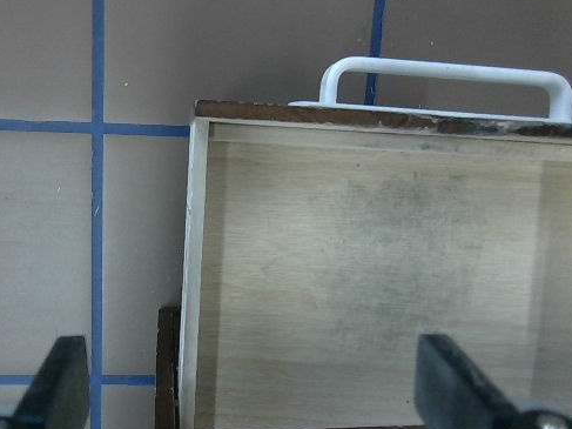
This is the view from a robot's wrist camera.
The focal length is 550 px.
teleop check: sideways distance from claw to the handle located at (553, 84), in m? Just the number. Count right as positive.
+0.202

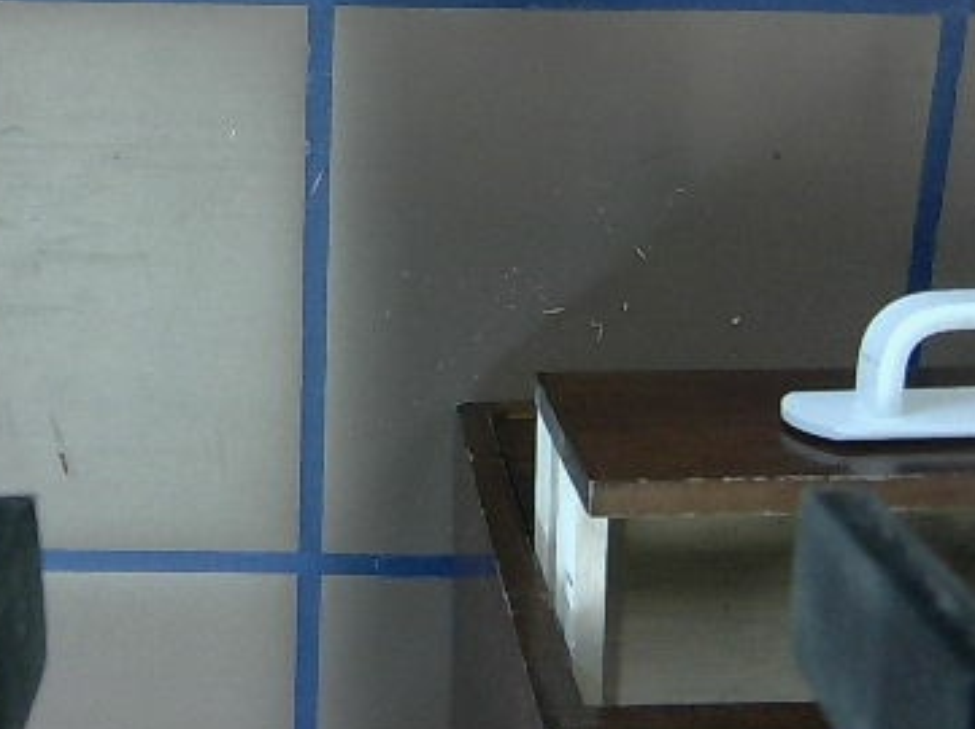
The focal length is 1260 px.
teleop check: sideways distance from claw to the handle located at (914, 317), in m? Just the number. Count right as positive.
+0.140

